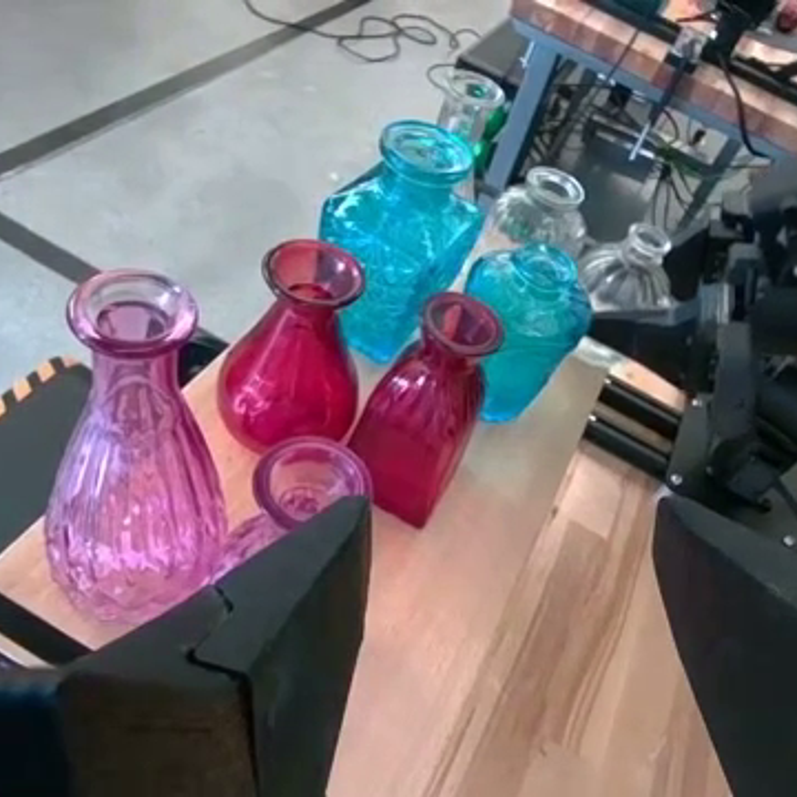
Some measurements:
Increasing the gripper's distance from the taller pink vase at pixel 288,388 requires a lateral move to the right.
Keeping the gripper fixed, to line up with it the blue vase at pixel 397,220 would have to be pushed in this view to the right.
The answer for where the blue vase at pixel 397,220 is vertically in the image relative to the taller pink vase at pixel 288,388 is up.
